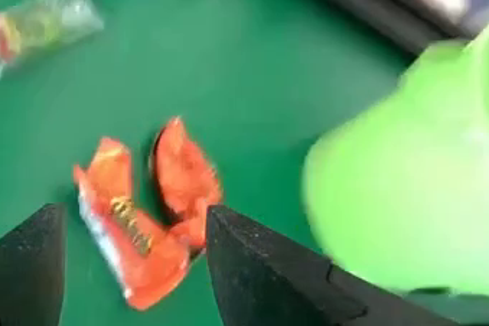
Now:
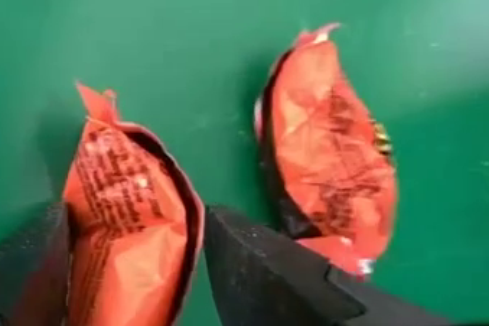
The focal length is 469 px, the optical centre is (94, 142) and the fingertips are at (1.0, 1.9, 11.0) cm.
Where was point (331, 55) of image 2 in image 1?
[181, 130]
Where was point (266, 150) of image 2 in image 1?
[154, 181]
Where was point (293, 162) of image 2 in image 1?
[168, 186]
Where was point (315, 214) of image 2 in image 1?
[180, 211]
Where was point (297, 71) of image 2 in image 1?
[167, 139]
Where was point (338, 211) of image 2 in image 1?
[190, 208]
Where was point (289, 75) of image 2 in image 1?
[163, 141]
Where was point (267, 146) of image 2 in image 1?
[155, 178]
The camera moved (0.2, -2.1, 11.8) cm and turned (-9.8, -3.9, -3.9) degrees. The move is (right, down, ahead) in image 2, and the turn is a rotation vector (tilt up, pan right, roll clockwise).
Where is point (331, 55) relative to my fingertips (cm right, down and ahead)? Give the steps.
In image 1: (181, 130)
Lens distortion: small
With the camera's turn undone = (181, 130) rotated by (9.8, 3.9, 3.9) degrees = (220, 55)
Parallax in x = 220 − 331 = -111 px
Pixels from centre = 220 − 94 = 126 px
Depth = (focal length × move right − pixels from centre × move ahead) ÷ parallax = (469 × 0.2 − 126 × 11.8) ÷ (-111) = (93.8 − 1486.8) ÷ (-111) = -1393 ÷ (-111) = 12.5 cm
Right of the camera = (x − centre x) × depth ÷ focal length = (331 − 94) × 12.5 ÷ 469 = 6.3 cm
Down from the camera = (y − centre y) × depth ÷ focal length = (55 − 142) × 12.5 ÷ 469 = -2.3 cm
From the fingertips = (right, down, depth) − fingertips = (6.3, -2.3, 12.5) − (1.0, 1.9, 11.0) = (5.3, -4.2, 1.5) cm
Would closing now pinch that exact spot? no
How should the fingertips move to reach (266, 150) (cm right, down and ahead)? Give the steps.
In image 1: (154, 181)
Lens distortion: small
With the camera's turn undone = (154, 181) rotated by (9.8, 3.9, 3.9) degrees = (187, 106)
Parallax in x = 187 − 266 = -79 px
Pixels from centre = 187 − 94 = 93 px
Depth = (focal length × move right − pixels from centre × move ahead) ÷ parallax = (469 × 0.2 − 93 × 11.8) ÷ (-79) = (93.8 − 1097.4) ÷ (-79) = -1003.6 ÷ (-79) = 12.7 cm
Right of the camera = (x − centre x) × depth ÷ focal length = (266 − 94) × 12.7 ÷ 469 = 4.7 cm
Down from the camera = (y − centre y) × depth ÷ focal length = (150 − 142) × 12.7 ÷ 469 = 0.2 cm
From the fingertips = (right, down, depth) − fingertips = (4.7, 0.2, 12.7) − (1.0, 1.9, 11.0) = (3.7, -1.7, 1.7) cm
Would closing now pinch that exact spot? no
